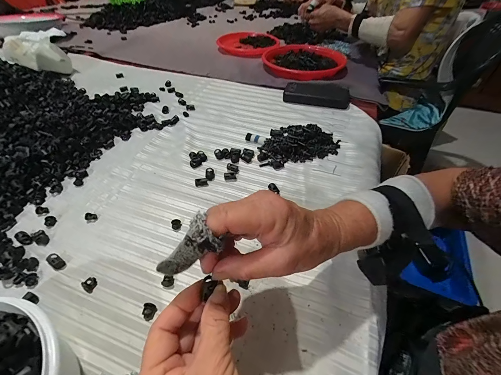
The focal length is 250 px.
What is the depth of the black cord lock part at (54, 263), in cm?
30.5
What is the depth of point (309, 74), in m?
0.664
